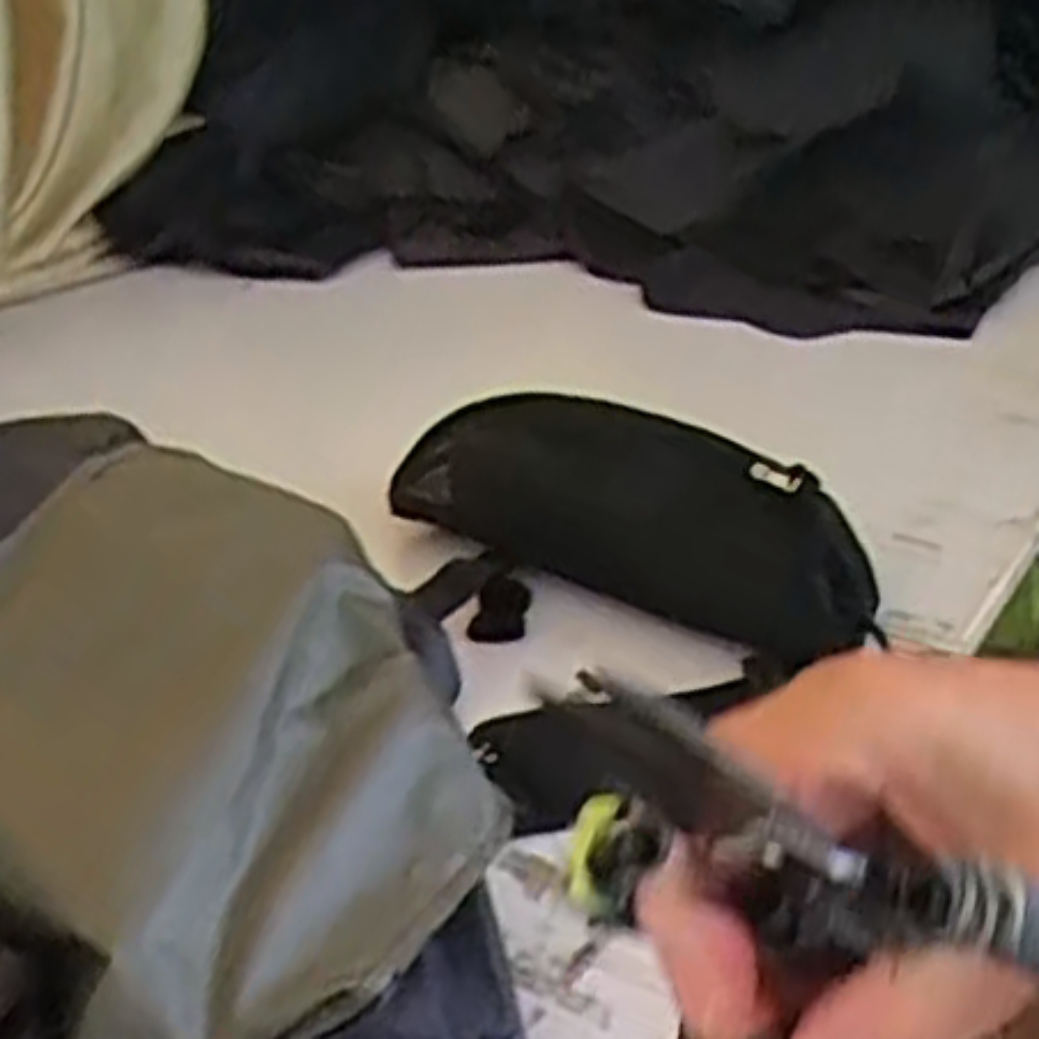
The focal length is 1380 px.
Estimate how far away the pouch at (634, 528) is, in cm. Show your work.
Edge pixels: (405, 458), (882, 638)
True size: about 28.4 cm
Size in pixels = sqrt((882 - 405)^2 + (638 - 458)^2) = 510 px
Distance = focal length * true size / size in pixels = 1380 * 28.4 / 510 = 76.8 cm
